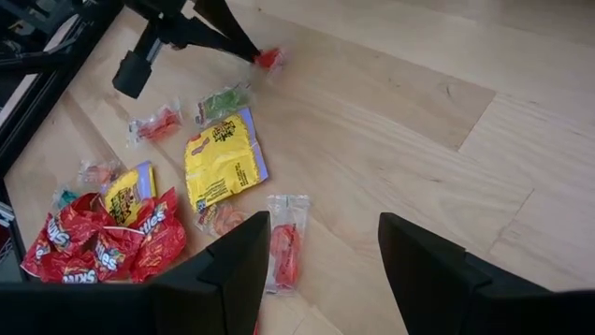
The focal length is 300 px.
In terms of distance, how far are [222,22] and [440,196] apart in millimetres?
231

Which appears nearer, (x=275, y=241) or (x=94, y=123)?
(x=275, y=241)

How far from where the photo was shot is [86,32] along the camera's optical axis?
48.2 cm

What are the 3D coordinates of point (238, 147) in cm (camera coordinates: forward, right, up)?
(27.3, -5.4, 1.8)

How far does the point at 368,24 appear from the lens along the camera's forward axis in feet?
0.864

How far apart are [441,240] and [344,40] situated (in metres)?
0.230

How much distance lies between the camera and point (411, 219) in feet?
0.646

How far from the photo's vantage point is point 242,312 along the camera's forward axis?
7.0 cm

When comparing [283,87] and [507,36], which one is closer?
[507,36]

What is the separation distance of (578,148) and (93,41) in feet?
2.038

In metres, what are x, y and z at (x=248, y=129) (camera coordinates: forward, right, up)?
(0.283, -0.046, 0.035)

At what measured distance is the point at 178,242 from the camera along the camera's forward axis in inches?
10.39

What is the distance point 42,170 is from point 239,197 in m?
0.375

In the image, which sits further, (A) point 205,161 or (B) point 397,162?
(A) point 205,161

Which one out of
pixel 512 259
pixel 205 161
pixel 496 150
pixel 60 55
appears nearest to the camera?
pixel 512 259

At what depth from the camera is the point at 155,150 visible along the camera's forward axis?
0.340 m

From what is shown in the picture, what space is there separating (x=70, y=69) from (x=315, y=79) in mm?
450

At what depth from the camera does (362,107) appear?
0.240 metres

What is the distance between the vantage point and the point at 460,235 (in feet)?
0.594

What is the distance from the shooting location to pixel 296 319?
0.688 ft

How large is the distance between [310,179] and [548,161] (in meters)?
0.151

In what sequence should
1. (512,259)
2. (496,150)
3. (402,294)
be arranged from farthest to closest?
(496,150), (512,259), (402,294)

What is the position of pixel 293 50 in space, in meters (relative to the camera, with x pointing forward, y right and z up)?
(0.294, -0.004, 0.114)
